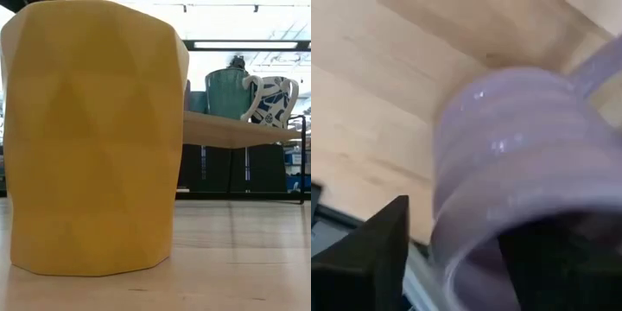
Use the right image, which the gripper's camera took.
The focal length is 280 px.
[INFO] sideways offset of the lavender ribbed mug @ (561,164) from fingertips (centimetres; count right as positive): +2.5
